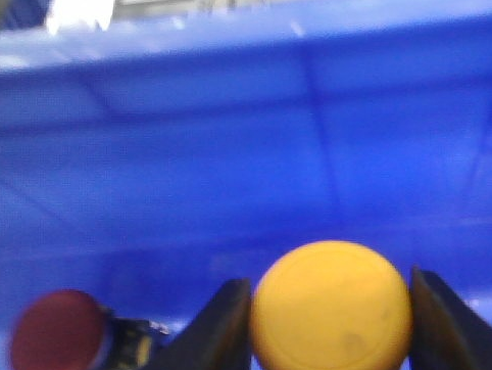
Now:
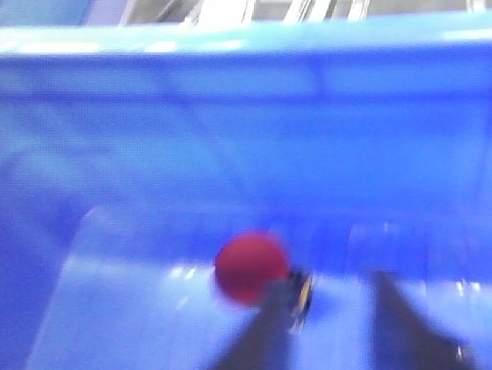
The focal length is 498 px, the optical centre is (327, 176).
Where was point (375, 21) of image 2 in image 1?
[151, 20]
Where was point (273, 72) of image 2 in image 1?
[24, 95]
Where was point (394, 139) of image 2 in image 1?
[219, 159]
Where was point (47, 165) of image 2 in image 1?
out of view
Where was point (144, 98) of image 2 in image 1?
out of view
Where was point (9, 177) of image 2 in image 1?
out of view
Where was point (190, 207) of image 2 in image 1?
[13, 260]
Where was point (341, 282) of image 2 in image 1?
hidden
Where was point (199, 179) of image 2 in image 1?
[5, 228]
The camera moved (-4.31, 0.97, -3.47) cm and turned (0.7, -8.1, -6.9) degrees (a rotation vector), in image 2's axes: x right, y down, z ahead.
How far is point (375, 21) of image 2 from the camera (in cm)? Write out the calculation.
Same point in image 1: (151, 20)
Lens distortion: small
Without the rotation = (151, 20) rotated by (-0.7, 8.1, 6.9) degrees = (246, 17)
Disparity in x = 246 - 375 = -129 px
Pixels from centre = 246 - 327 = -81 px
Depth = (focal length · move right - pixels from centre · move ahead) / disparity = (498 · (-4.31) - (-81) · (-3.47)) / (-129) = (-2146.38 - 281.07) / (-129) = -2427.45 / (-129) = 18.8 cm
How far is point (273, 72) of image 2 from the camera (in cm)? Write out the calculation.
Same point in image 1: (24, 95)
Lens distortion: small
Without the rotation = (24, 95) rotated by (-0.7, 8.1, 6.9) degrees = (124, 77)
Disparity in x = 124 - 273 = -149 px
Pixels from centre = 124 - 327 = -203 px
Depth = (focal length · move right - pixels from centre · move ahead) / disparity = (498 · (-4.31) - (-203) · (-3.47)) / (-149) = (-2146.38 - 704.41) / (-149) = -2850.79 / (-149) = 19.1 cm
